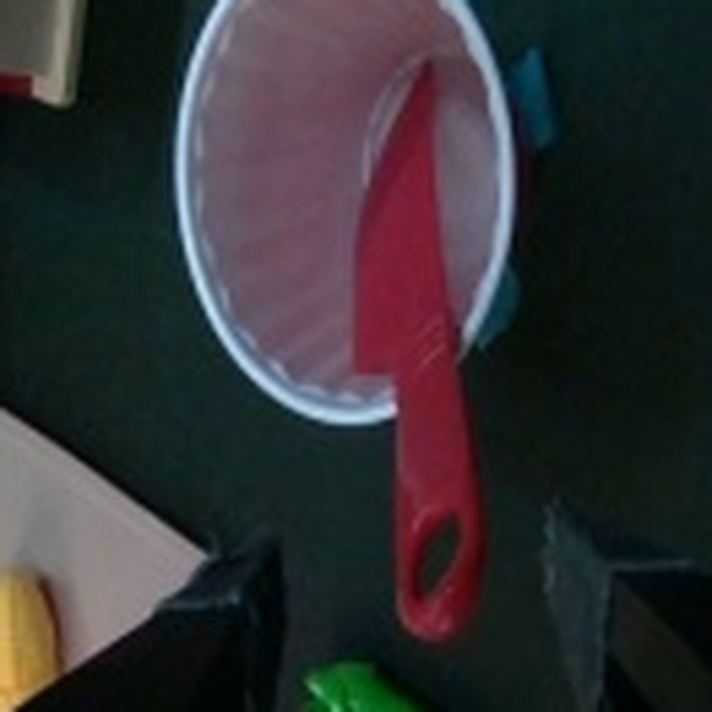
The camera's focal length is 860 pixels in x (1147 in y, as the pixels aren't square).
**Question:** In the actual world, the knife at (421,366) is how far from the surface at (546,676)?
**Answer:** 159 millimetres

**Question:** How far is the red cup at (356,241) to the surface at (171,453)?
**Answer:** 136 millimetres

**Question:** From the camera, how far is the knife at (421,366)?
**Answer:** 219 millimetres

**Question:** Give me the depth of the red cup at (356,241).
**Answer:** 309 millimetres

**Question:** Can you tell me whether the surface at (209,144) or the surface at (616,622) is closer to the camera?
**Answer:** the surface at (616,622)

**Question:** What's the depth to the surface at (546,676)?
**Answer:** 333 millimetres

